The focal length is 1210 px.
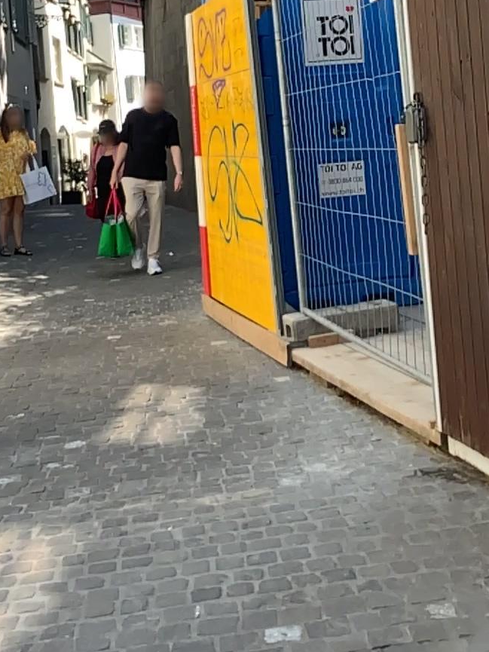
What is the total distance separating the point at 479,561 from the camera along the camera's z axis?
3.58 m

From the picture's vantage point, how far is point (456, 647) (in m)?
3.06

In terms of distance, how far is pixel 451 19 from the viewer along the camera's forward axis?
3.79 meters

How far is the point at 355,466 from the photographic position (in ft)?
15.1

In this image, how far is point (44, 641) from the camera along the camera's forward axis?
11.1 ft

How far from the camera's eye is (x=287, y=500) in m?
4.30

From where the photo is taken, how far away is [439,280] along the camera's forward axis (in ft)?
13.2

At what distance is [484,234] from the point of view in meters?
3.79

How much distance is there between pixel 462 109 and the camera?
378cm
